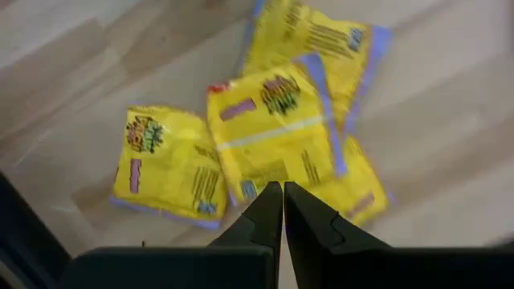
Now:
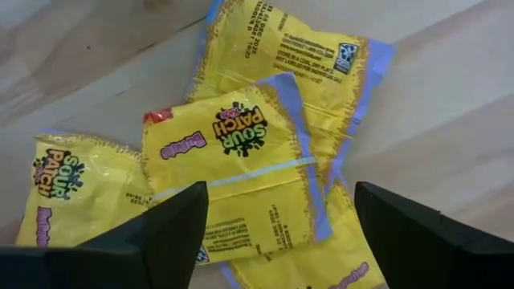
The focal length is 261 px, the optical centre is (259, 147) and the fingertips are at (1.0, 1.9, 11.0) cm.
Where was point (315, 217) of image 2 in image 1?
[335, 158]
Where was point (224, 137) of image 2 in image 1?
[268, 101]
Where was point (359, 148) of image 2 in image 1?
[366, 106]
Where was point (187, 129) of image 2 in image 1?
[241, 96]
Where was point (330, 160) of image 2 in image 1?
[345, 116]
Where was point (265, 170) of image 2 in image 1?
[298, 124]
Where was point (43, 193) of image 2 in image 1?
[135, 149]
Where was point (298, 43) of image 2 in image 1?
[321, 30]
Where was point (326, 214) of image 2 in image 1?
[343, 156]
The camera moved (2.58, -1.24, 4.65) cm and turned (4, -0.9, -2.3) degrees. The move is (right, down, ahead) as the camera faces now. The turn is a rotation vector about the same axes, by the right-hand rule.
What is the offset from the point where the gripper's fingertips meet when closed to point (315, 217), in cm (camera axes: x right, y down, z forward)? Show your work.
Same point in image 1: (335, 158)
Lens distortion: small
Corrected for the turn = (335, 158) rotated by (-4, 0.9, 2.3) degrees = (339, 180)
Shift in y = 180 - 217 = -37 px
Pixels from centre = 180 - 147 = 33 px
Depth = (focal length × move down - pixels from centre × move ahead) / shift = (261 × (-1.24) - 33 × 4.65) / (-37) = (-323.64 - 153.45) / (-37) = -477.09 / (-37) = 12.9 cm
Right of the camera = (x - centre x) × depth / focal length = (315 - 259) × 12.9 / 261 = 2.8 cm
Down from the camera = (y - centre y) × depth / focal length = (217 - 147) × 12.9 / 261 = 3.5 cm
Offset = (right, down, depth) - fingertips = (2.8, 3.5, 12.9) - (1.0, 1.9, 11.0) = (1.8, 1.6, 1.9) cm
Would closing now pinch that exact spot? no
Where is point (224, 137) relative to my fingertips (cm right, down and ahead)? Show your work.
Same point in image 1: (268, 101)
Lens distortion: small
Corrected for the turn = (268, 101) rotated by (-4, 0.9, 2.3) degrees = (273, 120)
Shift in x = 273 - 224 = 49 px
Pixels from centre = 273 - 259 = 14 px
Depth = (focal length × move right - pixels from centre × move ahead) / shift = (261 × 2.58 - 14 × 4.65) / 49 = (673.38 - 65.1) / 49 = 608.28 / 49 = 12.4 cm
Right of the camera = (x - centre x) × depth / focal length = (224 - 259) × 12.4 / 261 = -1.7 cm
Down from the camera = (y - centre y) × depth / focal length = (137 - 147) × 12.4 / 261 = -0.5 cm
Offset = (right, down, depth) - fingertips = (-1.7, -0.5, 12.4) - (1.0, 1.9, 11.0) = (-2.7, -2.4, 1.4) cm
Would closing now pinch that exact spot? no
